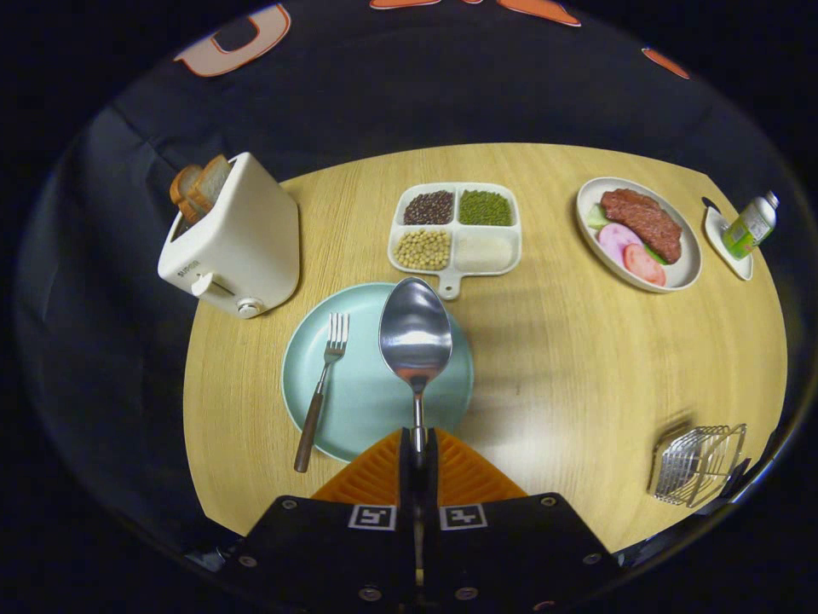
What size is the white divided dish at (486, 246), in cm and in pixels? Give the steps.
True size ≈ 16.3 cm
Opposite edges: (388, 240), (521, 240)
Size in the image = 521 − 388 = 133 px
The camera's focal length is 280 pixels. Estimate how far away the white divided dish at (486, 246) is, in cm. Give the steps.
Depth = focal length × true size / size in the image = 280 × 16.3 / 133 = 34.3 cm
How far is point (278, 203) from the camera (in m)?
0.331
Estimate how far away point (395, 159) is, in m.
0.428
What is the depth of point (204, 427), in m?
0.295
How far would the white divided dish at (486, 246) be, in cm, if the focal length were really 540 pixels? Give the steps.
Depth = focal length × true size / size in the image = 540 × 16.3 / 133 = 66.2 cm
